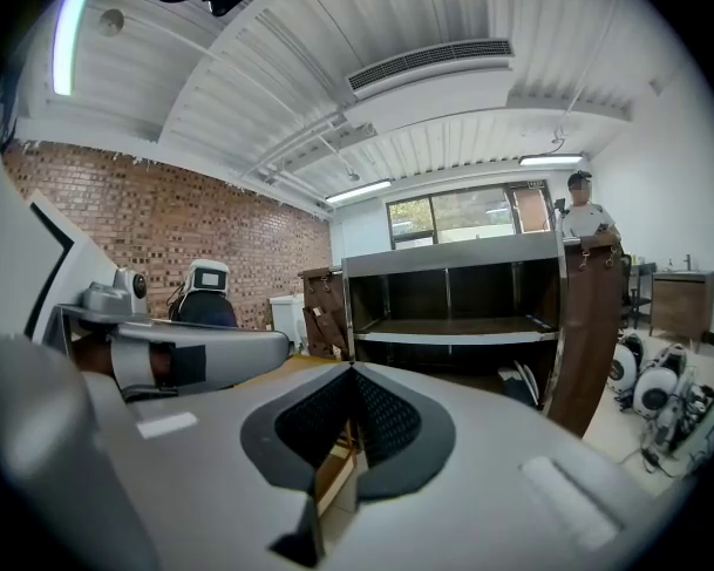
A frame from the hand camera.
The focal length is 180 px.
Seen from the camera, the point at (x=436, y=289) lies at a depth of 0.92 meters.
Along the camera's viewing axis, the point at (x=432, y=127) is 1.79 meters out.
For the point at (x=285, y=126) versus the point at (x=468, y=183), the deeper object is the point at (x=468, y=183).
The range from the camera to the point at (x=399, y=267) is 0.58 meters.
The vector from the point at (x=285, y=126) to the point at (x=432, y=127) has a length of 1.92 meters.
